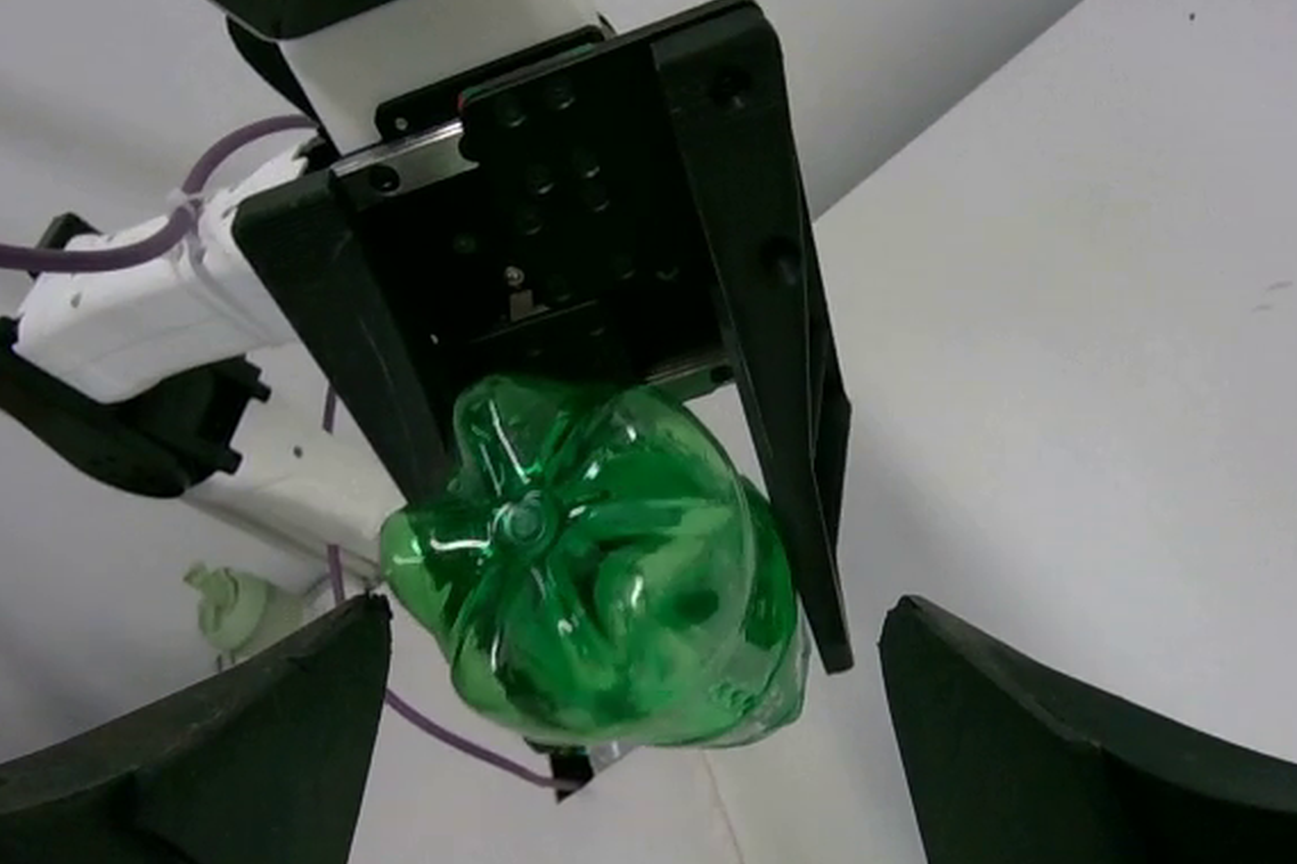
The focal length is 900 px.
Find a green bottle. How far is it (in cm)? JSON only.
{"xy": [598, 575], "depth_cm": 13.3}
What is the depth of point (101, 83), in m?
0.646
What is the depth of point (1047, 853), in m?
0.089
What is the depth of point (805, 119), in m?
0.863
